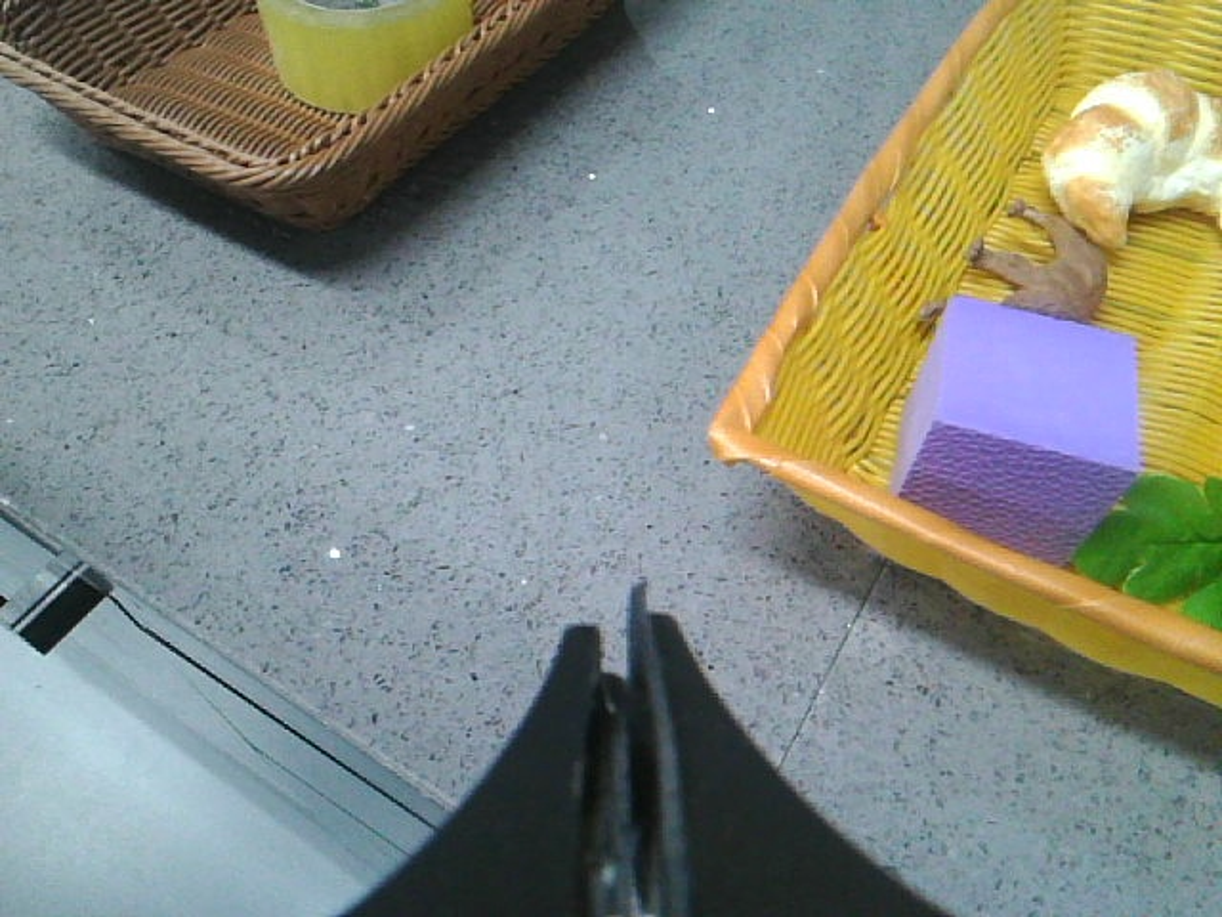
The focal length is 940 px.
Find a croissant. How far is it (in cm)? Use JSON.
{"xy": [1138, 148], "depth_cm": 40.4}
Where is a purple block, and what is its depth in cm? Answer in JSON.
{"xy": [1020, 440], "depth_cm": 28.2}
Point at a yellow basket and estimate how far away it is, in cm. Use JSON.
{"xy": [812, 409], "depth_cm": 32.7}
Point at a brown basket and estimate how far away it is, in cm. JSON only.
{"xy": [172, 81], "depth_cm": 53.0}
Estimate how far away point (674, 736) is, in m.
0.084
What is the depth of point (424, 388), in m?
0.401
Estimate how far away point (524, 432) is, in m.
0.385
